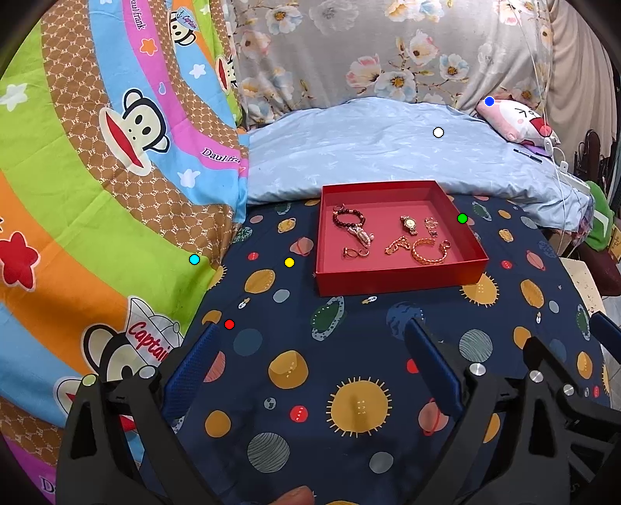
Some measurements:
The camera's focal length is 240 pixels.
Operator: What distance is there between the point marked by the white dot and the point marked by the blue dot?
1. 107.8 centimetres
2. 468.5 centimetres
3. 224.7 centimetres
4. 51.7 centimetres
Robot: 4
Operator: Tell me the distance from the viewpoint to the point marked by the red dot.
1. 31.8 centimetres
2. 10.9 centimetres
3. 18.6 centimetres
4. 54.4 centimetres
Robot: 1
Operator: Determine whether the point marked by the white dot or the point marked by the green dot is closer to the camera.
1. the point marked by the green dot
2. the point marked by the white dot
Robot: 1
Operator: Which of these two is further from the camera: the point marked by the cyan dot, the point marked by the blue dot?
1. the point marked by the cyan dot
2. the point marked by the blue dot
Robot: 2
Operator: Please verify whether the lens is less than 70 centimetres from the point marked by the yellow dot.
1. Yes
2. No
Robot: 1
